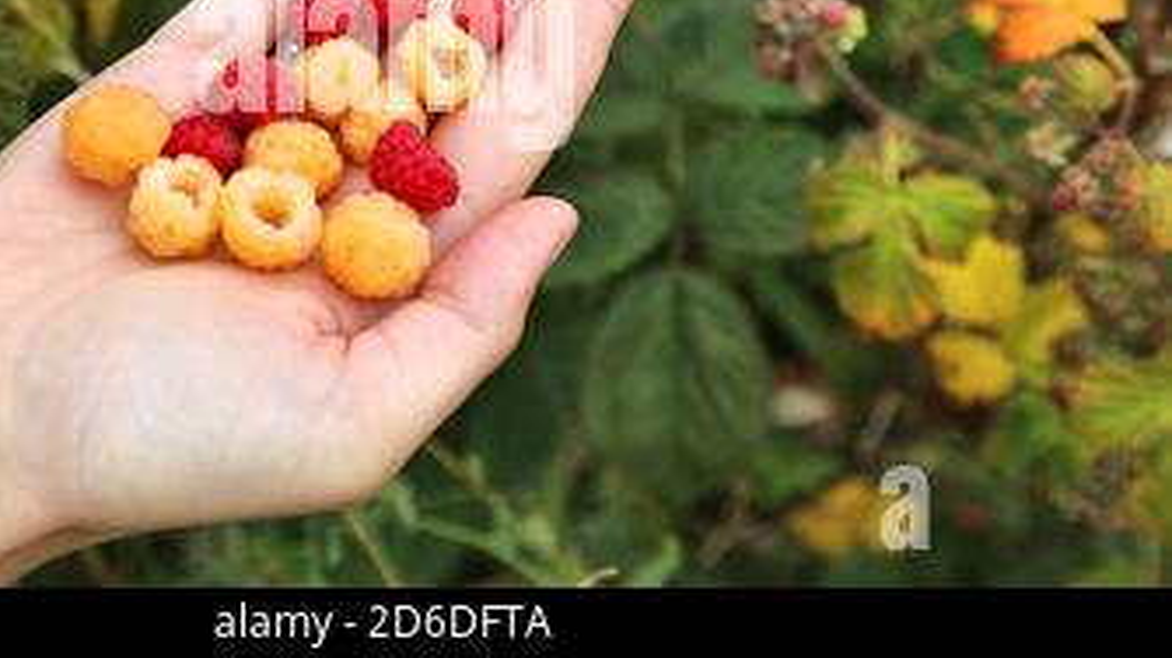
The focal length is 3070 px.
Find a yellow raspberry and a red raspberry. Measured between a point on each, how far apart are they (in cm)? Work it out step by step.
Yellow raspberry: at (376, 246), depth: about 54.6 cm
Red raspberry: at (414, 169), depth: about 56.6 cm
Difference across the image: about 1.5 cm
Depth difference = 56.6 - 54.6 = 2.0 cm
Straight-line distance = sqrt(difference across the image^2 + depth difference^2) = sqrt(1.5^2 + 2.0^2) = 2.5 cm
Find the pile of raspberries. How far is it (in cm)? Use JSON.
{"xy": [306, 138], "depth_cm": 58.2}
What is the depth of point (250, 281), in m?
0.551
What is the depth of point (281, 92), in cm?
59.3
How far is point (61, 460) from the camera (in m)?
0.530
